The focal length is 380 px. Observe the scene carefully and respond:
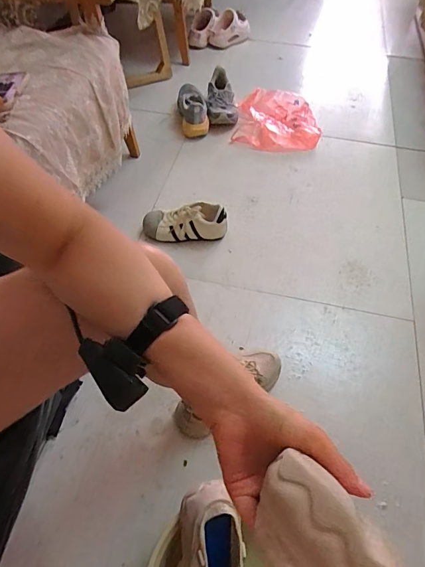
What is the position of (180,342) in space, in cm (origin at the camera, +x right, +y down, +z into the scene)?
(-2.8, 5.2, 34.3)

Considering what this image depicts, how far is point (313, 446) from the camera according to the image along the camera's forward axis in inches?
12.33

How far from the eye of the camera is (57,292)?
375 mm

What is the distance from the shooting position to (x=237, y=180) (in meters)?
1.31

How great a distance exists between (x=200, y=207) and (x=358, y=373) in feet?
1.95

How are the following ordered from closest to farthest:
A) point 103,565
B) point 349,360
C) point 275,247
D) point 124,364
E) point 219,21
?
point 124,364
point 103,565
point 349,360
point 275,247
point 219,21

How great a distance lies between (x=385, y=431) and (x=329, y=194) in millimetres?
768

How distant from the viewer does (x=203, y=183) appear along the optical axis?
135.4 cm

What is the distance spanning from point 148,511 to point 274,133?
1.24 metres

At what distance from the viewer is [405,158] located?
4.492 feet

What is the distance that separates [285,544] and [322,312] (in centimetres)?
78.5

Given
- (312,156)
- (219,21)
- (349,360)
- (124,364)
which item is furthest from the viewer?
(219,21)

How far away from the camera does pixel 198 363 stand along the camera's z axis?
1.115ft

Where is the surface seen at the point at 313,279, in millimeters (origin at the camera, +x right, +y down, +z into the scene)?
(279, -12, 1058)

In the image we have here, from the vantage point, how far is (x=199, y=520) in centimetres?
59.3

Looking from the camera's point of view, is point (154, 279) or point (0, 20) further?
point (0, 20)

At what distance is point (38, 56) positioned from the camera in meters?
0.98

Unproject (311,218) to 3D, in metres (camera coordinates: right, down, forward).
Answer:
(0.308, -0.204, 1.194)

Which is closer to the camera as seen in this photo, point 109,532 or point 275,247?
point 109,532

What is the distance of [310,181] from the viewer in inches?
52.25

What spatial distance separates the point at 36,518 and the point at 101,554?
14.0 cm

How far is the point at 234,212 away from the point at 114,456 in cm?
75.2

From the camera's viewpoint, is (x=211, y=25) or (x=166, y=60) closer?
(x=166, y=60)
